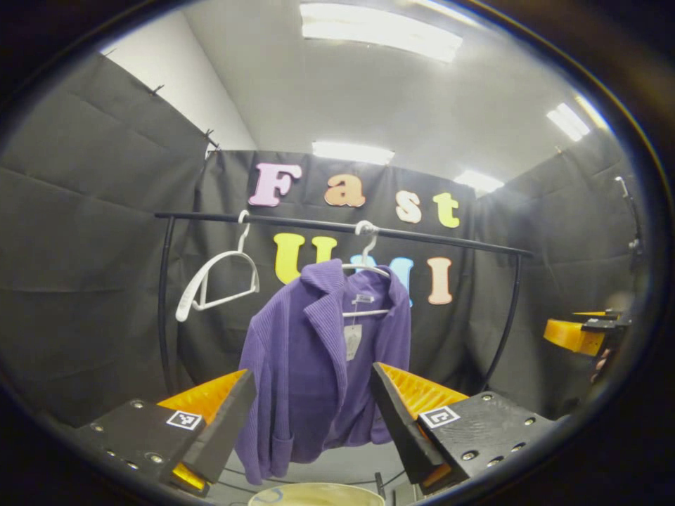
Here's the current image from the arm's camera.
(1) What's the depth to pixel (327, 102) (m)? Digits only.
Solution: 2.27
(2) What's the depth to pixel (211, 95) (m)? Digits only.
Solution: 1.41
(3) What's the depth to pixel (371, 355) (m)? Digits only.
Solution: 0.45
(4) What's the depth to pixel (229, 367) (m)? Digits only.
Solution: 0.95
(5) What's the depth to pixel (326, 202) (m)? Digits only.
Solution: 1.30
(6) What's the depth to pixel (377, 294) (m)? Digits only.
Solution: 0.48
